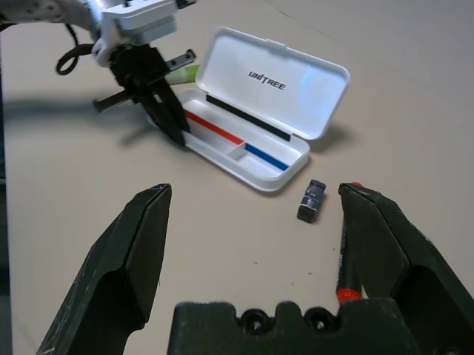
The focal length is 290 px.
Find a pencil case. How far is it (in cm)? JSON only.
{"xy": [255, 125], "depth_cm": 36.4}
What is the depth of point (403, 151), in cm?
34.8
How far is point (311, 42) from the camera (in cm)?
58.4
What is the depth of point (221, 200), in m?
0.282
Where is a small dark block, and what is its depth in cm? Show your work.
Location: (312, 200)
Edges: (303, 198), (321, 205)
Apparent size = sqrt((321 - 303)^2 + (205 - 198)^2) = 19 px
Physical size ≈ 1.8 cm
Depth = focal length * physical size / apparent size = 290 * 1.8 / 19 = 27.5 cm
